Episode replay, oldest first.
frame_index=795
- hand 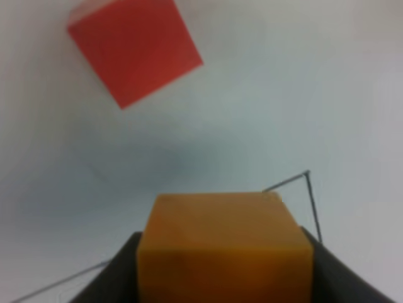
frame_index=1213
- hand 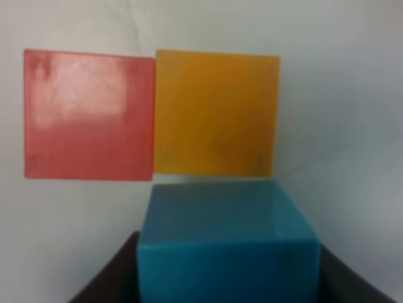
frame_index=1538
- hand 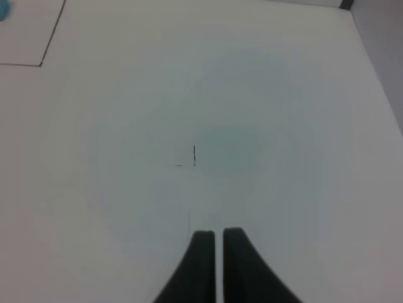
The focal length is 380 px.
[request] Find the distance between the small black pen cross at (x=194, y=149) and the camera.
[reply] 45.8 centimeters
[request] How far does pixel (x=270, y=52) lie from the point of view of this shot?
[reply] 59.2 centimeters
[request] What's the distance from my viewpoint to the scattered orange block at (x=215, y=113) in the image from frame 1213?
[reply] 12.4 centimeters
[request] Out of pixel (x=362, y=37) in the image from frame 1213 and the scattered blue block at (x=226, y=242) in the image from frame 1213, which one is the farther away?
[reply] Pixel (x=362, y=37) in the image from frame 1213
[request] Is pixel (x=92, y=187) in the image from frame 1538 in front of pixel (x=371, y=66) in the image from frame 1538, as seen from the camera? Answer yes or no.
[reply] Yes
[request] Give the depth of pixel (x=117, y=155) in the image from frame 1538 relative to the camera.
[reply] 43.8 centimeters
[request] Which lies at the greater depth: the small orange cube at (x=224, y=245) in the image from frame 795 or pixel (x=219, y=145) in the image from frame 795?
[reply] Pixel (x=219, y=145) in the image from frame 795
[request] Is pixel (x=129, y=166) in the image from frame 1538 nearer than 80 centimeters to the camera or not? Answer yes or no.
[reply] Yes
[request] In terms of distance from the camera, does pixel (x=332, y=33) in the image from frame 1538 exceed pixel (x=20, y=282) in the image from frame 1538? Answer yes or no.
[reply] Yes
